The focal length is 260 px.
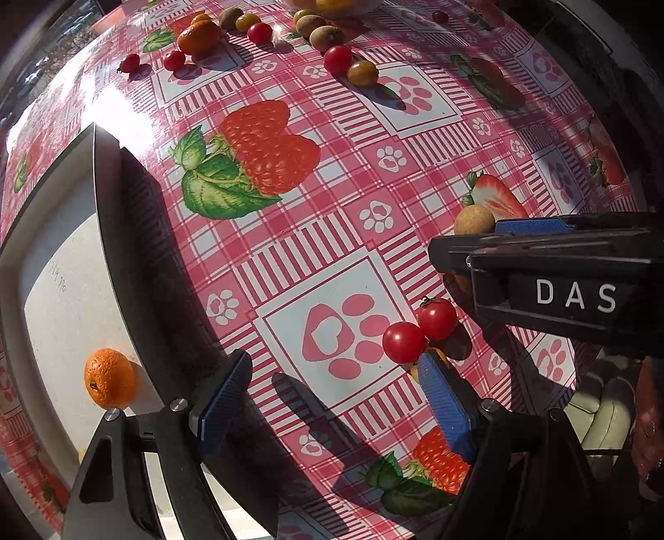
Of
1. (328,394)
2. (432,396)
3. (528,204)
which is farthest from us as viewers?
(528,204)

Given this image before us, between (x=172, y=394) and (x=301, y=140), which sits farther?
(x=301, y=140)

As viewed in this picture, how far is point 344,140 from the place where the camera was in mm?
137

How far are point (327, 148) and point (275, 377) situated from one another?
0.132 m

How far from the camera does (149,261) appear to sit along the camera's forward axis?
0.122 metres

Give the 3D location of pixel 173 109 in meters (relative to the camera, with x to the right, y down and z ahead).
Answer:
(-0.119, -0.128, 0.128)

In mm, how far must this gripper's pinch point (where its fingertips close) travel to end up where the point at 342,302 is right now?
26

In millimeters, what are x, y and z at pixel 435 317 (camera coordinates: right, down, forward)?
(51, 17, 120)

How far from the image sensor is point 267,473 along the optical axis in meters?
0.122

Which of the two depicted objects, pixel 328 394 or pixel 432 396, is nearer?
pixel 432 396

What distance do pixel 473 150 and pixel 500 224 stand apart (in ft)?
0.209

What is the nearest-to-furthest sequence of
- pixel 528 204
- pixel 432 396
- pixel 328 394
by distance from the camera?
pixel 432 396
pixel 328 394
pixel 528 204

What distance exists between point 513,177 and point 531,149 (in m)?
0.056

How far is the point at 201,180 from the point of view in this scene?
0.419 ft

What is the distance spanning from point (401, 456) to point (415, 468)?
18 mm

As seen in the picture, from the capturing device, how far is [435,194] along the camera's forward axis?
0.142 meters

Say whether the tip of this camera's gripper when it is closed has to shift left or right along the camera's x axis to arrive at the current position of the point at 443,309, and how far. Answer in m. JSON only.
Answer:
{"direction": "right", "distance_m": 0.055}

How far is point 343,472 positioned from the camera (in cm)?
12.7

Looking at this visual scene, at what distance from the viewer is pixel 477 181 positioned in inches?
5.79

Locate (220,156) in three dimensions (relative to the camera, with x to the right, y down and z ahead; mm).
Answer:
(-69, -76, 129)

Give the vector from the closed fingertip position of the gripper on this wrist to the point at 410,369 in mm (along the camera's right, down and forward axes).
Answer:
(43, 14, 4)

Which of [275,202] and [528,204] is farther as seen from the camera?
[528,204]

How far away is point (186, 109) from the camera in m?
0.128

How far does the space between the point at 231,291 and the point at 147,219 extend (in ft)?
0.244

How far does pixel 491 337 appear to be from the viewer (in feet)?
0.464

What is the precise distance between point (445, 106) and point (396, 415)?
218 millimetres

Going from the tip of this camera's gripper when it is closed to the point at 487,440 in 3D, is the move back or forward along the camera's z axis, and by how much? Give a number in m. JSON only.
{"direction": "back", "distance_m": 0.077}
